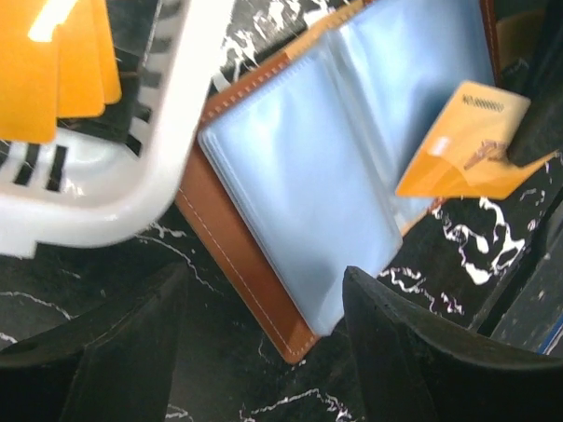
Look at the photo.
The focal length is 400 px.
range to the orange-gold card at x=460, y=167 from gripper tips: 10.3 centimetres
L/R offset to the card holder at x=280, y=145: 0.6 centimetres to the right
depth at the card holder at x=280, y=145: 13.5 centimetres
